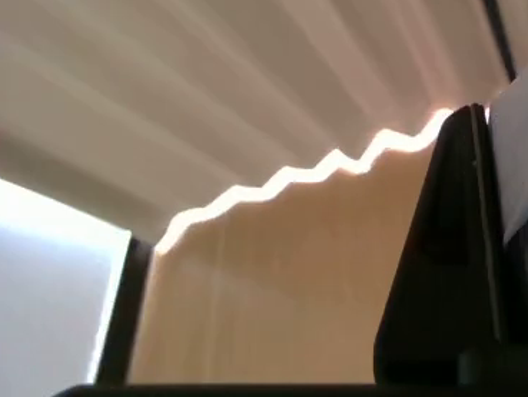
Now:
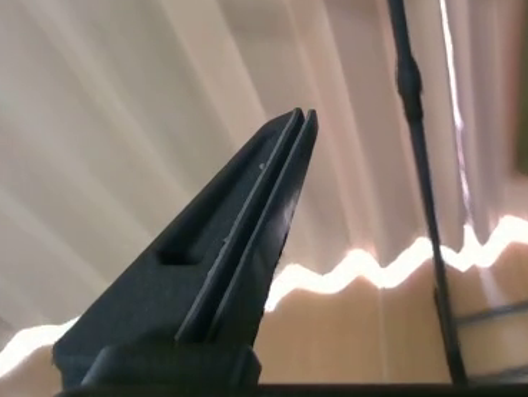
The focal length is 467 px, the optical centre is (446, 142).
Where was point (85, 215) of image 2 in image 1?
[182, 110]
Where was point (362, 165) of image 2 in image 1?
[428, 20]
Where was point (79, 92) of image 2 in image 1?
out of view
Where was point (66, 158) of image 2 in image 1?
[147, 58]
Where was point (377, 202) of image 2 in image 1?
[449, 59]
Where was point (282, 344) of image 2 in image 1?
[384, 204]
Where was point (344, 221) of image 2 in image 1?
[420, 81]
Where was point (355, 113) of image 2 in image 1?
out of view
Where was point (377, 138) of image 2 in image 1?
out of view
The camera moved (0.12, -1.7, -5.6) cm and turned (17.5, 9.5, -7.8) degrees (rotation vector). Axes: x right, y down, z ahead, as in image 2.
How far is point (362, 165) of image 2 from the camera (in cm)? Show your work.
Match in image 1: (428, 20)
Lens distortion: small
With the camera's turn undone = (428, 20) rotated by (-17.5, -9.5, 7.8) degrees = (358, 158)
Shift in y = 158 - 165 = -7 px, too small to triangulate
Depth by eye ~ 99.3 cm
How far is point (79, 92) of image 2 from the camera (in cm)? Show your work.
Match in image 1: out of view, so can't triangulate
Depth by eye ~ 79.6 cm
